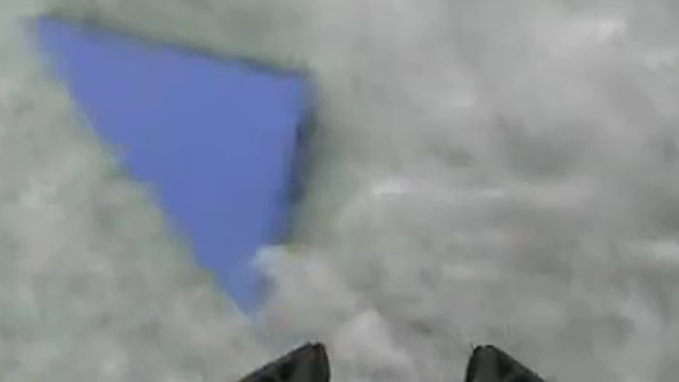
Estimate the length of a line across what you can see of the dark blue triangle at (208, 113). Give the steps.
True span ≈ 3.2 cm
Edges: (132, 175), (266, 66)
Apparent span = sqrt((266 - 132)^2 + (175 - 66)^2) = 173 px
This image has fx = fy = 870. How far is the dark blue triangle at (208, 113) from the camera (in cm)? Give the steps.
Distance from the camera = focal length * true span / apparent span = 870 * 3.2 / 173 = 16.1 cm
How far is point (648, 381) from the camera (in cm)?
19.6
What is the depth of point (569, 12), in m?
0.165
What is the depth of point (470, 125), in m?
0.170
